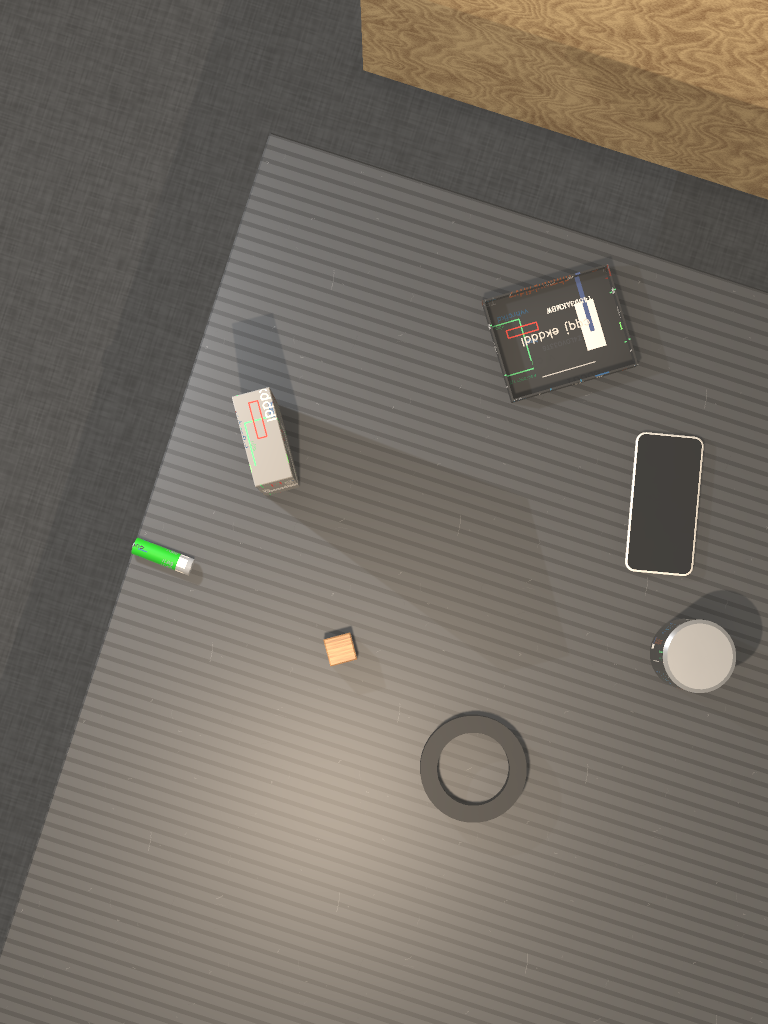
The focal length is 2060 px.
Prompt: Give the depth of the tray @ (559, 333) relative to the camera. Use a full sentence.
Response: Measured from the camera, the tray @ (559, 333) is 7.2 ft away.

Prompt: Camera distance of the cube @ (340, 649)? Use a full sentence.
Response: The cube @ (340, 649) is at a depth of 7.1 ft.

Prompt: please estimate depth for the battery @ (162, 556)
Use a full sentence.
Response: From the viewpoint of this photo, the battery @ (162, 556) is 7.1 ft away.

